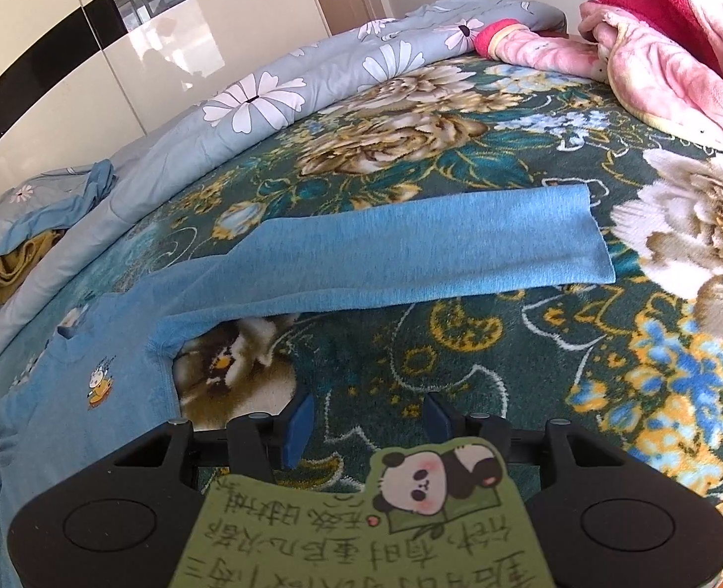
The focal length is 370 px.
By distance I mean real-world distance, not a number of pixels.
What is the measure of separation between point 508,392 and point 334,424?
8.7 centimetres

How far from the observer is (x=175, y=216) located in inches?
19.02

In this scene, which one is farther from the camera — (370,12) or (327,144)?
(370,12)

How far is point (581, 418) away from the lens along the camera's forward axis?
0.452 ft

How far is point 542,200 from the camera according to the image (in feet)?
0.737

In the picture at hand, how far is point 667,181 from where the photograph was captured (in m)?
0.210

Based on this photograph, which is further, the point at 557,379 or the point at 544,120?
the point at 544,120

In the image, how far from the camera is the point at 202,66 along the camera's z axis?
137.8 cm

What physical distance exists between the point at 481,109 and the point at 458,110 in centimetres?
3.0

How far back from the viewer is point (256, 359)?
228 millimetres

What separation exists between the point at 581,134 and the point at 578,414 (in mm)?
286

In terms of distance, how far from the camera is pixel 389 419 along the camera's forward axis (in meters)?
0.170

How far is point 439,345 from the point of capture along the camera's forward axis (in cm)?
18.9

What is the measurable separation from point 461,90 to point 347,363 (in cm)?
45.4

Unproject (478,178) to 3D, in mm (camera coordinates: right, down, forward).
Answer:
(96, -96, 286)

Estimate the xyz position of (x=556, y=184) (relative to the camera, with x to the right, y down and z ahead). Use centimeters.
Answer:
(15.1, -8.6, 25.1)

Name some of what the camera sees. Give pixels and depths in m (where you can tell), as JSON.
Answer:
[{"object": "pink blanket", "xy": [663, 57]}, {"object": "flowered bedspread", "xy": [464, 349], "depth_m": 0.183}, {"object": "white wardrobe", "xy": [117, 66], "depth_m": 1.175}, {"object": "pale blue daisy-print quilt", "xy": [276, 97], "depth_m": 0.551}]
